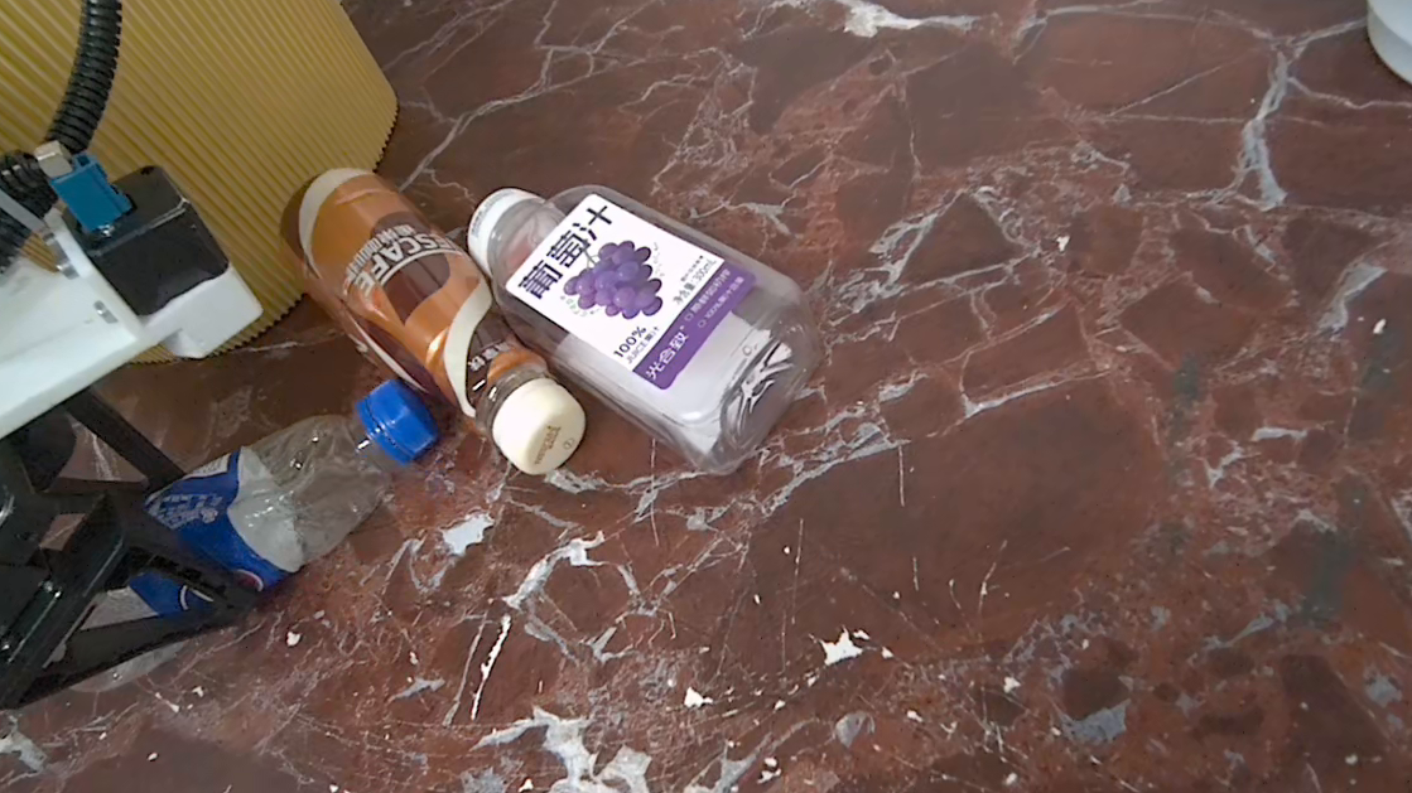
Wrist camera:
Query: How far does the camera sit from the brown bottle? Reply in plain English.
Result: Roughly 333 mm from the viewpoint.
Query: Measured side to side, is the brown bottle larger than 28 mm?
Result: Yes.
Query: Tell me the distance from the viewpoint to the blue cap. Reply in plain English.
Result: I'd say 334 mm.
